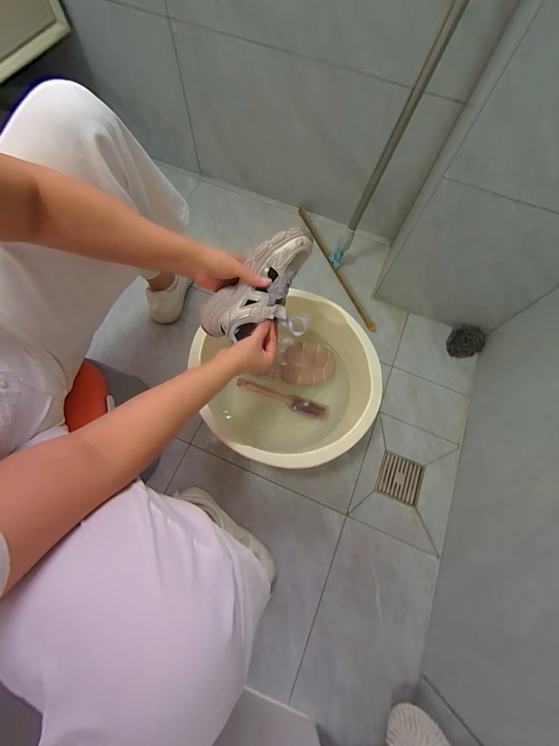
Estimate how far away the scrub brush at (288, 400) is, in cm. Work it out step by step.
Edges: (236, 382), (329, 415)
Actual size parallel to the image plane ≈ 23.3 cm
Size in pixels = sqrt((329 - 236)^2 + (415 - 382)^2) = 99 px
Focal length ≈ 300 px
Depth = focal length * actual size / size in pixels = 300 * 23.3 / 99 = 70.6 cm
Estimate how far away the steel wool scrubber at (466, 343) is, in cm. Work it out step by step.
Edges: (446, 342), (485, 342)
Actual size parallel to the image plane ≈ 10.8 cm
Size in pixels = 485 - 446 = 39 px
Depth = focal length * actual size / size in pixels = 300 * 10.8 / 39 = 83.1 cm
